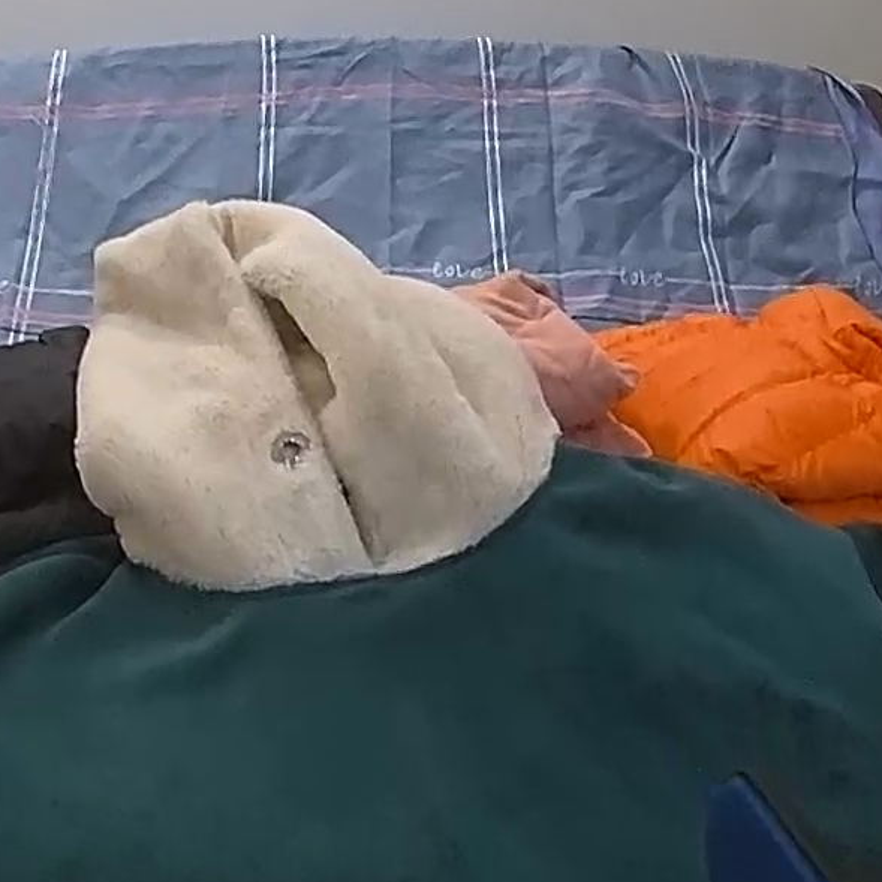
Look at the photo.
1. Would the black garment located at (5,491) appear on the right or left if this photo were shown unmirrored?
Left
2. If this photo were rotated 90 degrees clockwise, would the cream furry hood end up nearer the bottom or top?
Top
